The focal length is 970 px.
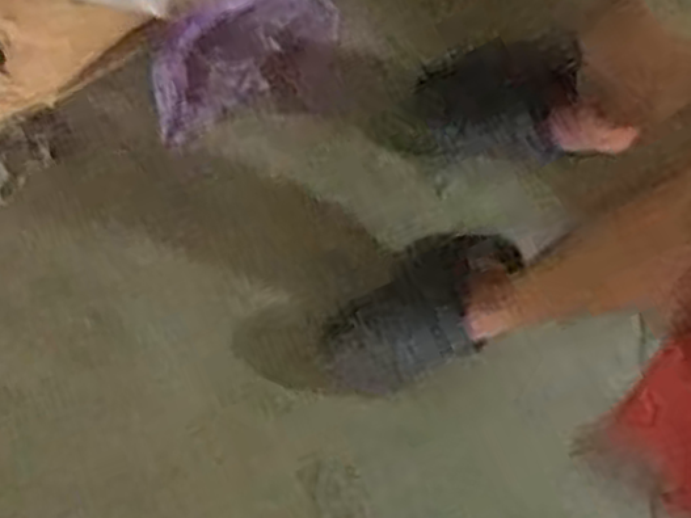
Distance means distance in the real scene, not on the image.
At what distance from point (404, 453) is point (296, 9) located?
555 mm

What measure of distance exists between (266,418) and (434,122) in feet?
1.390

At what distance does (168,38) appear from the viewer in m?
1.154

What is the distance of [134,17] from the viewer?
38.09 inches

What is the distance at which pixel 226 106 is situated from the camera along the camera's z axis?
119.1 cm

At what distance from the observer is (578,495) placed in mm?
1216

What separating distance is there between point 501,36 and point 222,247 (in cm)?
44.5

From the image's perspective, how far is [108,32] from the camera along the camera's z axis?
95.3 cm

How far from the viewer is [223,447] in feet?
3.981

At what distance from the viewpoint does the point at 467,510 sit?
1.218 meters

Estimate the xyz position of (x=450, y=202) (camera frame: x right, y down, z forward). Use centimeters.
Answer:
(12.8, -7.4, 125.6)

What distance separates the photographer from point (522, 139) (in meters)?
1.260

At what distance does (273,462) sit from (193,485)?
0.330ft

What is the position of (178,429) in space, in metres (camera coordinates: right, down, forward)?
(-0.207, 0.208, 1.216)

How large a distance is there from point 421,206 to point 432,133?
0.308 ft

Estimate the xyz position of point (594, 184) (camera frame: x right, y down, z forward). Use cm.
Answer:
(29.9, -9.7, 125.6)

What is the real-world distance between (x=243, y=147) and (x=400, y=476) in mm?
433

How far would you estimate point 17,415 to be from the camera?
119.3cm
